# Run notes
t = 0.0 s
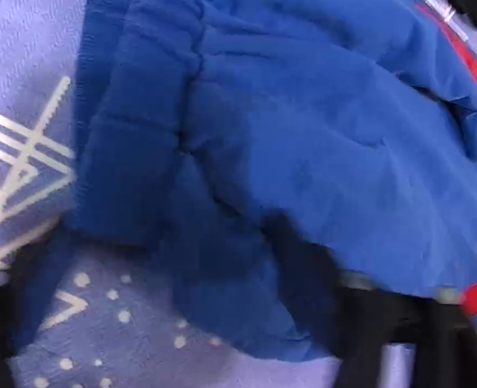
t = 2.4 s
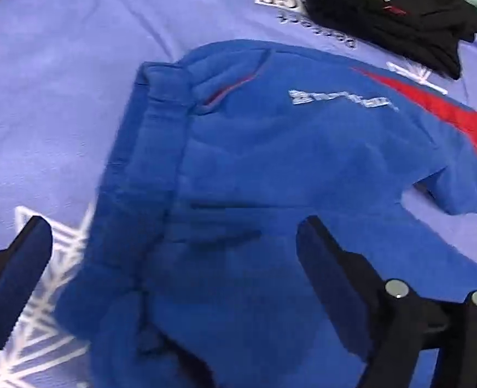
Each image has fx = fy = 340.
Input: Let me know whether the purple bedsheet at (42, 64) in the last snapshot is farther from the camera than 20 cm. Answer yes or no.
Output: yes
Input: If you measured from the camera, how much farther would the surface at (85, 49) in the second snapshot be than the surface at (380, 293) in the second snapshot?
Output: 17.7 cm
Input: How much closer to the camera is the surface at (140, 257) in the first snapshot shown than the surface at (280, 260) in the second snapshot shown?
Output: 7.4 cm
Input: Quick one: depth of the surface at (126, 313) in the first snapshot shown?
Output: 12.0 cm
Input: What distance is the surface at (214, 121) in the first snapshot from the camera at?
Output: 12.7 cm
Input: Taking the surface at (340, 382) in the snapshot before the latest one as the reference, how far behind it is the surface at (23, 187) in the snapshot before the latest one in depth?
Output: 5.2 cm
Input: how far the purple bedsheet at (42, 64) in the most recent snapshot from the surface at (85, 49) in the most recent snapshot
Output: 4.2 cm
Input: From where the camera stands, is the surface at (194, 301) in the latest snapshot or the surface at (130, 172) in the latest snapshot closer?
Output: the surface at (194, 301) in the latest snapshot
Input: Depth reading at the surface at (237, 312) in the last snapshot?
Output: 17.5 cm
